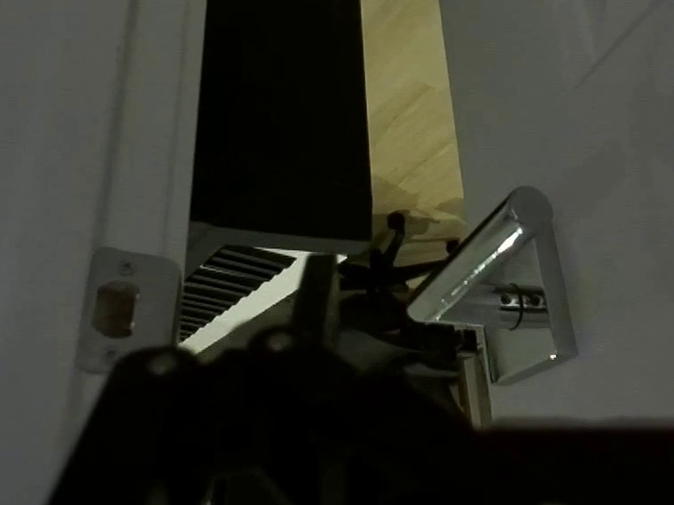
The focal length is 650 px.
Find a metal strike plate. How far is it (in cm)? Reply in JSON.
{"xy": [133, 278], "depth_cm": 30.6}
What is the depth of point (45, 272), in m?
0.28
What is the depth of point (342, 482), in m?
0.10
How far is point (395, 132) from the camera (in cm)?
206.1
